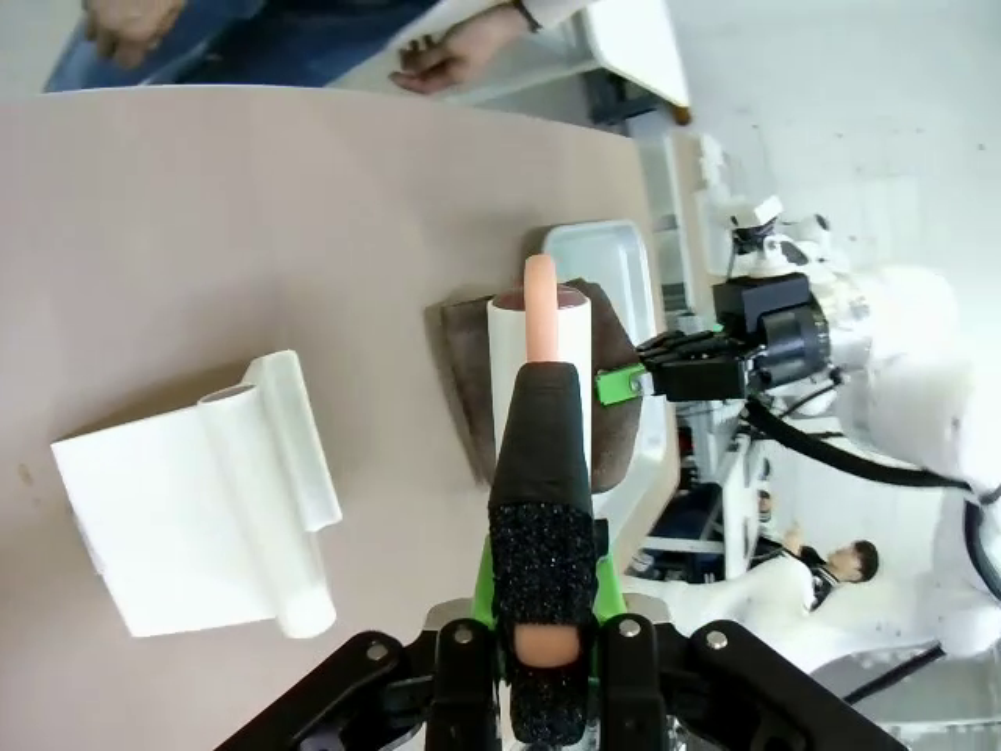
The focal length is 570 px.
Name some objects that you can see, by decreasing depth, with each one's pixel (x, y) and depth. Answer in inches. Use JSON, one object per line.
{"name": "white plastic tray", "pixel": [612, 255], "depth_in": 28.8}
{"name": "brown cloth", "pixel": [465, 324], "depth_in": 17.2}
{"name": "white cylindrical roll", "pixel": [290, 567], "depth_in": 8.4}

